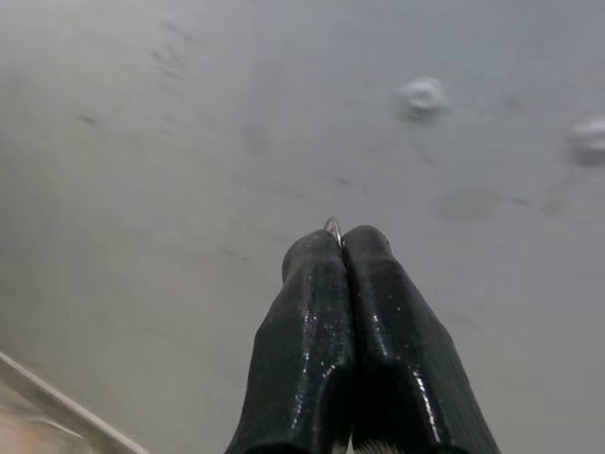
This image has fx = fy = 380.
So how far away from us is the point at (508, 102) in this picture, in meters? 0.460m
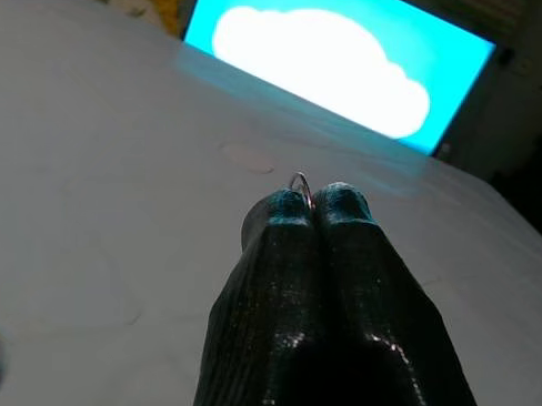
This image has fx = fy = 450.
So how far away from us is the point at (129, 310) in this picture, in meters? 0.171m
